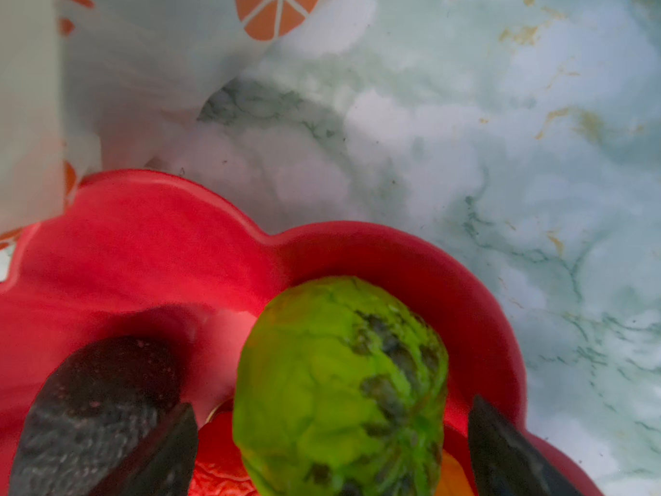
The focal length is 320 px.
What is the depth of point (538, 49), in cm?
11.5
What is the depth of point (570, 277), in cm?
12.9
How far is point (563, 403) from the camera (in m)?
0.14
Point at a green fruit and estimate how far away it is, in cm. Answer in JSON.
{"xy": [344, 366], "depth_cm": 7.6}
